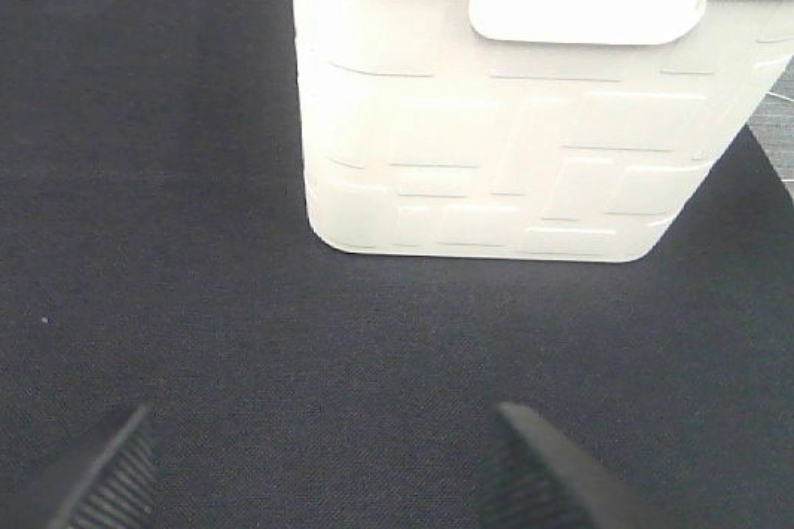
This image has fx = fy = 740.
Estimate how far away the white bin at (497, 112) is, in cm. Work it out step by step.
True size ≈ 21.0 cm
Edge pixels: (299, 98), (763, 98)
Size in pixels = 763 − 299 = 464 px
Depth = focal length × true size / size in pixels = 740 × 21.0 / 464 = 33.5 cm
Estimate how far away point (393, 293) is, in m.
0.430
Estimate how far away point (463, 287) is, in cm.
43.4
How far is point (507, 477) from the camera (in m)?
0.112
